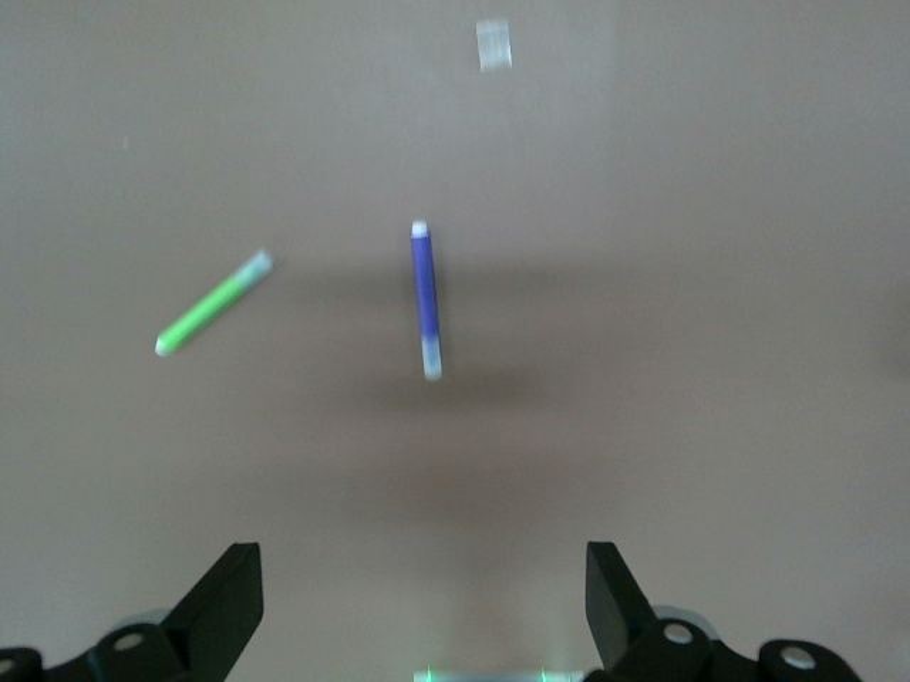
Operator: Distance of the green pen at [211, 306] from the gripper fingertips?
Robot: Straight-line range from the fingertips to the green pen at [211, 306]: 15.3 in.
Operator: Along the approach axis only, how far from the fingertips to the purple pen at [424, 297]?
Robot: The remaining forward travel before the fingers are even with the purple pen at [424, 297] is 12.5 in.
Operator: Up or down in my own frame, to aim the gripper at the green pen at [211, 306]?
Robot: In the gripper's frame, pointing straight at the green pen at [211, 306] requires the gripper to move up.
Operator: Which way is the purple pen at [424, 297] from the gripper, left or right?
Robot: The purple pen at [424, 297] lies to the gripper's left.
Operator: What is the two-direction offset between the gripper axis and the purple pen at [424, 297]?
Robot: The alignment correction needed for the purple pen at [424, 297] in the gripper's own frame is 0.8 in left and 3.0 in up.
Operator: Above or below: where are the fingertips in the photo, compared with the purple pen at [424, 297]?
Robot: In the photo, the fingertips are below the purple pen at [424, 297].
